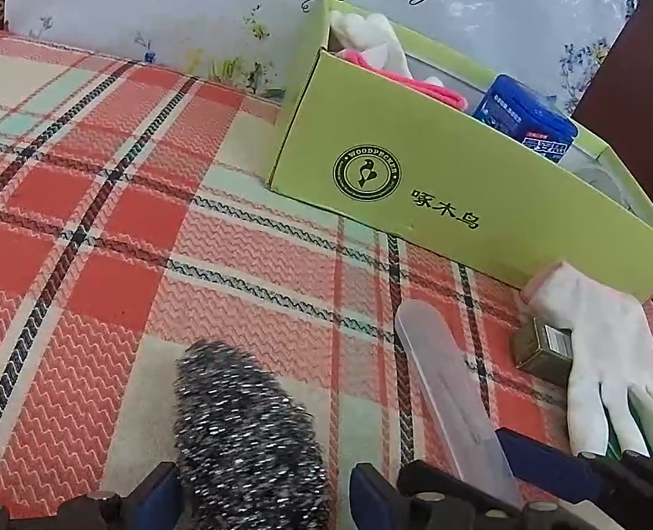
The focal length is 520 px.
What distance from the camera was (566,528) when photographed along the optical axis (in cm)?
8.0

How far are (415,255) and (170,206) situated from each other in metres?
0.14

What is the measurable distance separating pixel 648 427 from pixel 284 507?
0.25m

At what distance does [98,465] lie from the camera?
142 millimetres

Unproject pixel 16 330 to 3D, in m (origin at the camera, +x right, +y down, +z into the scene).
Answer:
(-0.113, 0.021, 0.162)

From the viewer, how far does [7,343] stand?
6.18 inches

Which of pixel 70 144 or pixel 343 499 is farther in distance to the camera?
pixel 70 144

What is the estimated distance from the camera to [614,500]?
0.17 m

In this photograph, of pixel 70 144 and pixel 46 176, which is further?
pixel 70 144

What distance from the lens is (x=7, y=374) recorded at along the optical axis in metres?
0.15

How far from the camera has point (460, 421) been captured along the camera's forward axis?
0.690 ft

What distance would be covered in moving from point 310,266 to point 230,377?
113mm

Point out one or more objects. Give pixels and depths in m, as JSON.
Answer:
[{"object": "grey springy scrubber", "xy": [253, 470], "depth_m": 0.127}, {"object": "open lime-green box", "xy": [447, 185], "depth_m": 0.279}, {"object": "blue packet", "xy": [523, 115], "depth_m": 0.324}]

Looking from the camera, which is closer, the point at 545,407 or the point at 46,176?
the point at 46,176

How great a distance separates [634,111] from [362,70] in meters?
0.32

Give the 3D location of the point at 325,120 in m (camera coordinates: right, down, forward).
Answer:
(0.001, -0.074, 0.257)

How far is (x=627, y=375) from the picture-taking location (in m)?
0.27

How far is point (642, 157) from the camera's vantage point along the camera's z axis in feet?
1.41
